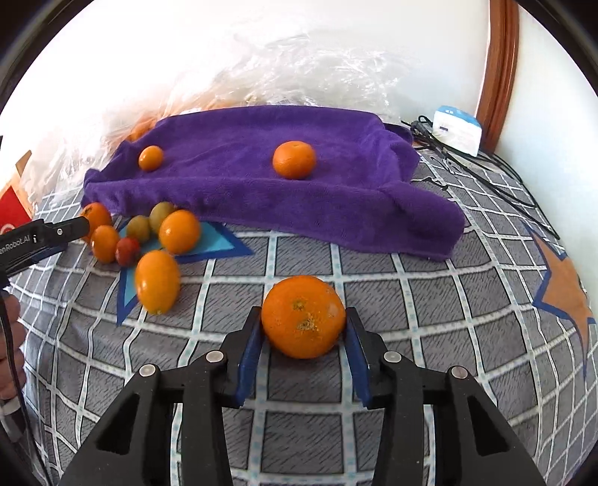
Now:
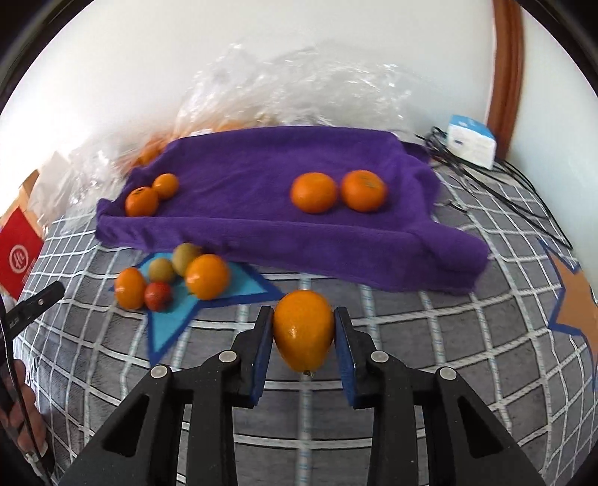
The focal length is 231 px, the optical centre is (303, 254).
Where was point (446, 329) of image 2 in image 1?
[419, 293]
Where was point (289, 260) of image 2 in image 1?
[259, 218]
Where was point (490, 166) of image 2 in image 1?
[475, 154]
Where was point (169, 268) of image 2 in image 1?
[145, 227]
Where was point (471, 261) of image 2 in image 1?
[446, 225]
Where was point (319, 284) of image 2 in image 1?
[288, 242]
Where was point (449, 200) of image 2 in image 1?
[429, 177]
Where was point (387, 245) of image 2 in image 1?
[356, 201]
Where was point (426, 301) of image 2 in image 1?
[398, 263]
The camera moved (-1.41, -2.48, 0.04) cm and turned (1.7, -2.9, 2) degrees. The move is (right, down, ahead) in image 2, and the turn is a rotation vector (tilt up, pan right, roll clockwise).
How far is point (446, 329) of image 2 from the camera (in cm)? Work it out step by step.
Match in image 1: (419, 293)
Lens distortion: too large to triangulate
Depth ≈ 12.7 cm
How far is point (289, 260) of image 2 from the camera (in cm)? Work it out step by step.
Match in image 1: (259, 218)
Lens distortion: small
Without the rotation = (259, 218) rotated by (-1.7, 2.9, -2) degrees = (270, 227)
Shift in y = 227 − 260 = -33 px
Pixels from centre = 227 − 254 = -27 px
Depth = (focal length × move down − pixels from centre × move ahead) ÷ shift = (231 × (-2.48) − (-27) × 0.04) ÷ (-33) = (-572.88 − (-1.08)) ÷ (-33) = -571.8 ÷ (-33) = 17.3 cm
